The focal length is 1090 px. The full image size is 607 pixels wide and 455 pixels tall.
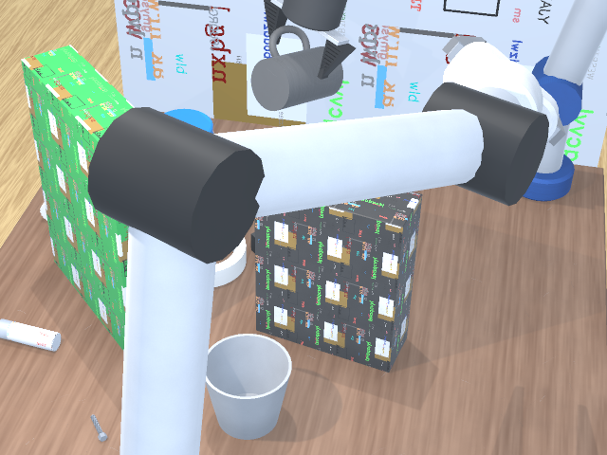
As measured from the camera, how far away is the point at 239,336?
3.665 feet

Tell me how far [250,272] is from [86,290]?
19.7 cm

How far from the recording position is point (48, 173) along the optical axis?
3.953 feet

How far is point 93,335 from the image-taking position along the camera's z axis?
1.221m

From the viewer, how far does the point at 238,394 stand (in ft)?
3.773

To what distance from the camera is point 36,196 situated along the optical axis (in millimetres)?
1418

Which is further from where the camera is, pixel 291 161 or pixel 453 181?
pixel 453 181

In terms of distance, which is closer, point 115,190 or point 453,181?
point 115,190

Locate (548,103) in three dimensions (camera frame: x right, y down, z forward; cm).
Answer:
(19.6, -9.9, 87.3)

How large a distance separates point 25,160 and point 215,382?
161.0cm

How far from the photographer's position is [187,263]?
0.603 m

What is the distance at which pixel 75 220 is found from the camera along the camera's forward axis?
118.1 cm

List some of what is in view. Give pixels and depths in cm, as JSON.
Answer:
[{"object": "box", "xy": [340, 277], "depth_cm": 112.9}]

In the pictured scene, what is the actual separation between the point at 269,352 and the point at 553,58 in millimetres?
521

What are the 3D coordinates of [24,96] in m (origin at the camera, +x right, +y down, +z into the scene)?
(-0.721, -0.339, 2.810)

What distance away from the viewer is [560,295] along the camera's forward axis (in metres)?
1.288

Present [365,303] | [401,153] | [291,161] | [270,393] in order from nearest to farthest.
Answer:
[291,161] → [401,153] → [270,393] → [365,303]

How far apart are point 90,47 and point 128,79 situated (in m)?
1.342
